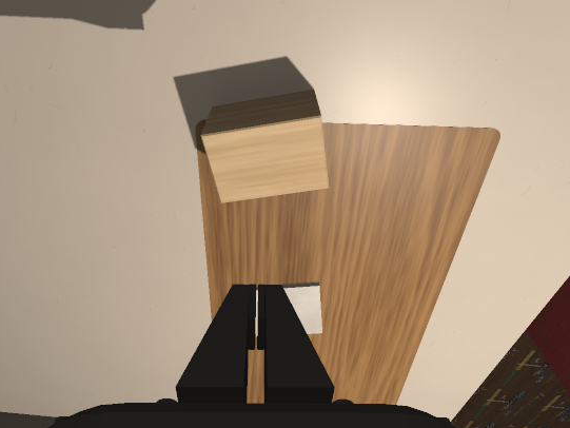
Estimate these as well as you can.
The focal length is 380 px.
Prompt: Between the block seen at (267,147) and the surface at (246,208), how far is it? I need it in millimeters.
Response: 88 millimeters

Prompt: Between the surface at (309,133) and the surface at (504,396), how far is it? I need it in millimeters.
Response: 2314 millimeters

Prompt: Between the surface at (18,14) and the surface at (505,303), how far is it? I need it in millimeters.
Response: 421 millimeters

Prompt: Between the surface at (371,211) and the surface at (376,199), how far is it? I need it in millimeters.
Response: 11 millimeters

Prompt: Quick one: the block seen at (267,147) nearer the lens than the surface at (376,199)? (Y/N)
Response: Y

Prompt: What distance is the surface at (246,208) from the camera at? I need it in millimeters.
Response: 284 millimeters

